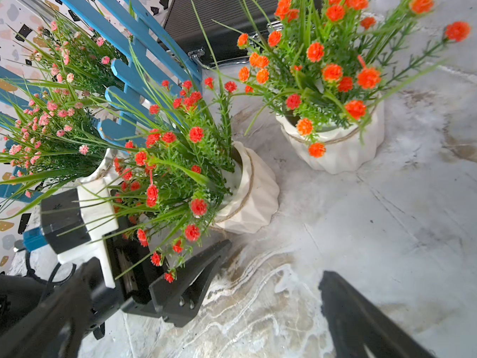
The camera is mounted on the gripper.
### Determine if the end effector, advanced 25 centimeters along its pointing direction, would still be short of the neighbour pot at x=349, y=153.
No.

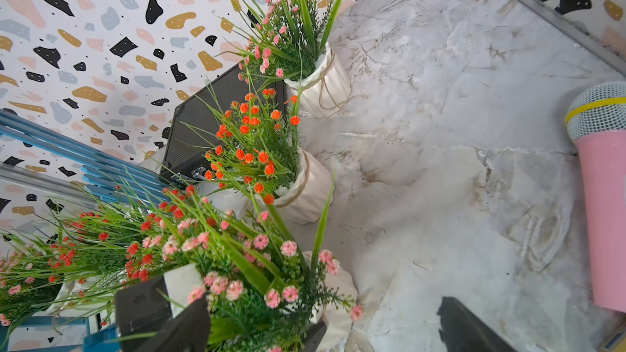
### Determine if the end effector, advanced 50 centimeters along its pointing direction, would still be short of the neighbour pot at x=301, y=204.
No.

